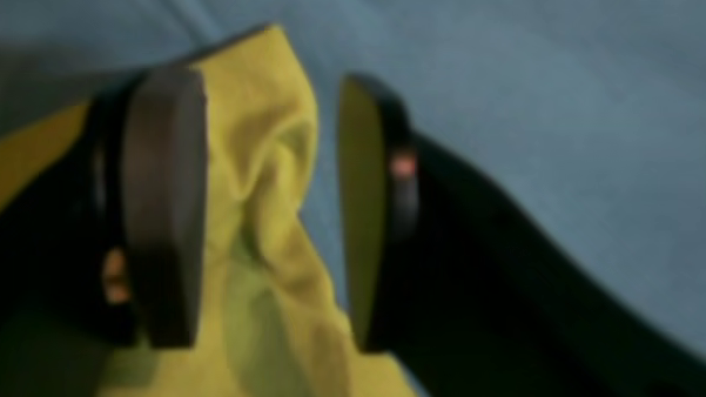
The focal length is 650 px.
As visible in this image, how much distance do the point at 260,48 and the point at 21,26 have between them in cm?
7.5

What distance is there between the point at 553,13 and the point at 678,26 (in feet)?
0.110

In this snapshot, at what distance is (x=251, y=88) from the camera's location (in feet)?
0.555

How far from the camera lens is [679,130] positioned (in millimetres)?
193

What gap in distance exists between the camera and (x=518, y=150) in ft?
0.631

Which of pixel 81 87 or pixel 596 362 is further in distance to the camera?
pixel 81 87

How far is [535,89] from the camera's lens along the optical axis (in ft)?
0.623

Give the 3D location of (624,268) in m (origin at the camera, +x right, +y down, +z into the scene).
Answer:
(0.076, 0.019, 0.198)

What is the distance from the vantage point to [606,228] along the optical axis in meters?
0.197

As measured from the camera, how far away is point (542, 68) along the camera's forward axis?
189mm

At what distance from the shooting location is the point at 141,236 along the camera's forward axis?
0.084m

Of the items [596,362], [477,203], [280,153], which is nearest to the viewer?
[596,362]

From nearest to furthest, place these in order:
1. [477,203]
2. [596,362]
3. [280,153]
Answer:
1. [596,362]
2. [477,203]
3. [280,153]

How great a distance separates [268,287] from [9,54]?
10.7 centimetres

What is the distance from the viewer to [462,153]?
192 mm

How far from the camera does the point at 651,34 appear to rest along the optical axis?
189 millimetres

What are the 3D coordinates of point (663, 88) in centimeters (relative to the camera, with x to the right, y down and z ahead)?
(8.5, -3.1, 19.1)

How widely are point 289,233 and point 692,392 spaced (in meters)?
0.116

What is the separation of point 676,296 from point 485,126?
7.3 cm

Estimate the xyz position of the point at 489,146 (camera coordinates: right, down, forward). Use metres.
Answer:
(0.038, -0.015, 0.192)

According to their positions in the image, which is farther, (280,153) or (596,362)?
(280,153)

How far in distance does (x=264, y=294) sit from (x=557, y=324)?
108 mm
